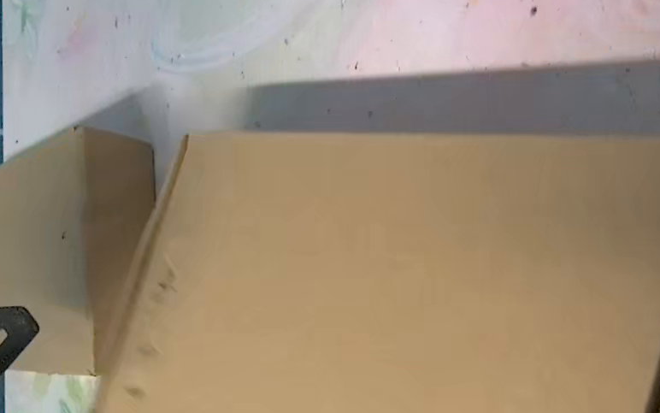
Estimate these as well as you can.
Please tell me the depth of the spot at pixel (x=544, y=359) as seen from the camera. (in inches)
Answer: 6.6
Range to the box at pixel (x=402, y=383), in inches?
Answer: 7.9
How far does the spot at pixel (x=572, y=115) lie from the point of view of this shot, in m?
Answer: 0.244
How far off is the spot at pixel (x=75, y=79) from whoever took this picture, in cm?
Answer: 58.6
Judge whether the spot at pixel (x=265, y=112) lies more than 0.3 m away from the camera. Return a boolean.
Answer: true
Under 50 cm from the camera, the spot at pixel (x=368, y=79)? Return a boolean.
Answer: true
